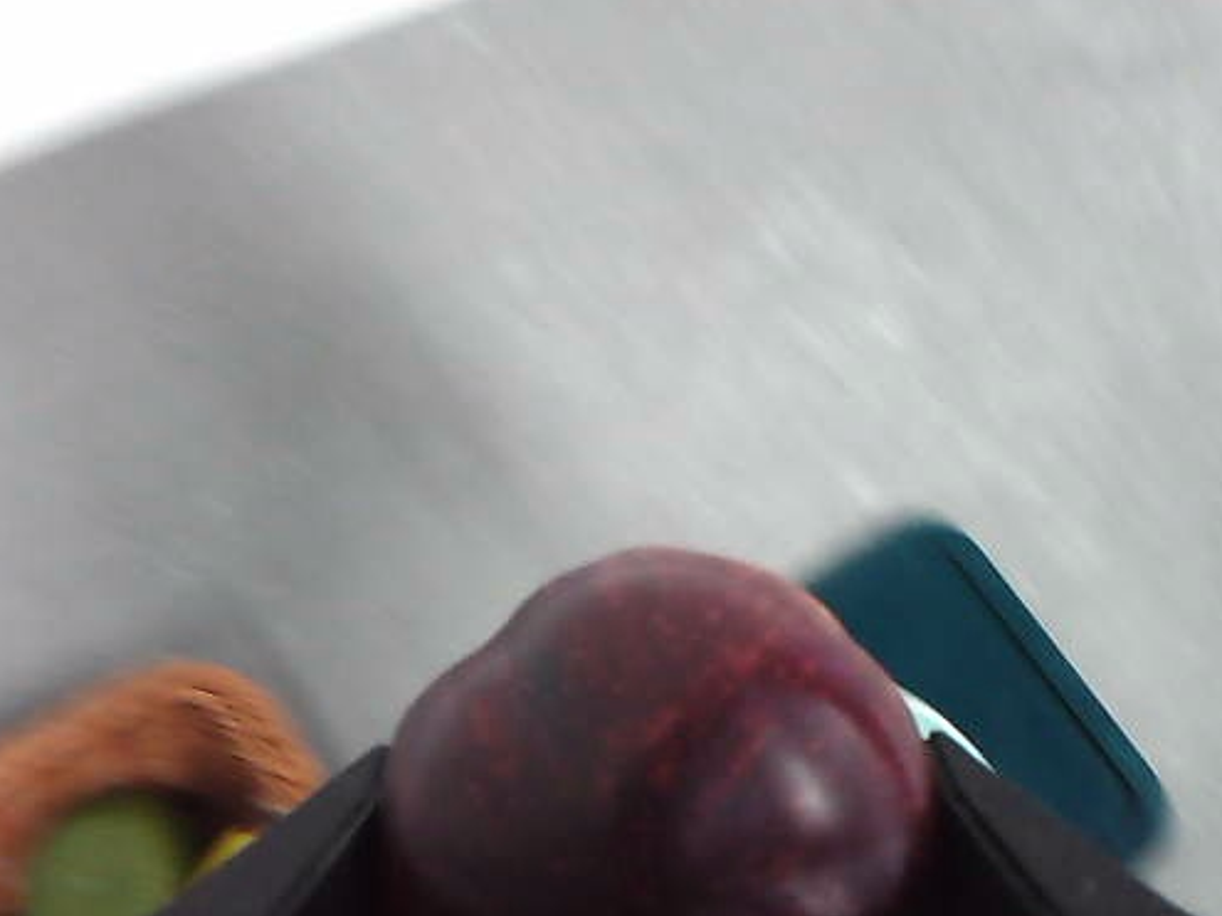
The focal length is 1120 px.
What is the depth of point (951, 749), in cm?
11.7
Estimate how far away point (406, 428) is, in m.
0.49
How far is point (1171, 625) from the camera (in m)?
0.50
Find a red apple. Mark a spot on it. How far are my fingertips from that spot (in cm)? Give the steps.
Where the fingertips would meet: at (674, 771), depth ≈ 12.3 cm
Red apple: at (660, 798), depth ≈ 9.1 cm
Forward = object depth - fingertip depth = 9.1 - 12.3 = -3.2 cm
Right of the fingertips ≈ -0.1 cm
Down from the fingertips ≈ -0.6 cm
Total distance = sqrt(forward^2 + right^2 + down^2) = sqrt((-3.2)^2 + (-0.1)^2 + (-0.6)^2) = 3.3 cm
